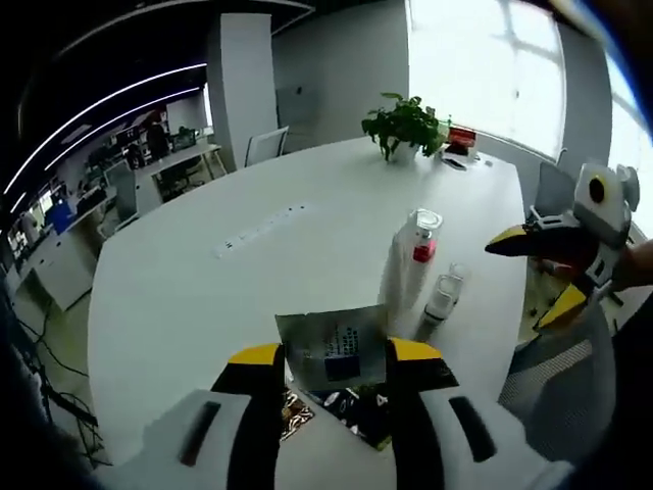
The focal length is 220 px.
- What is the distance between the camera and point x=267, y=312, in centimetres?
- Roughly 32.7 centimetres.
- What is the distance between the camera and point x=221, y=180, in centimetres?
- Roughly 88.4 centimetres.
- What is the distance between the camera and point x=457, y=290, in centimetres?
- Roughly 20.1 centimetres.
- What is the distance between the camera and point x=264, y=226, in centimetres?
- Roughly 53.5 centimetres.
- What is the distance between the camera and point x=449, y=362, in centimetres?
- Roughly 23.7 centimetres.
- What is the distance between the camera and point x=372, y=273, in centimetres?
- Roughly 38.9 centimetres.
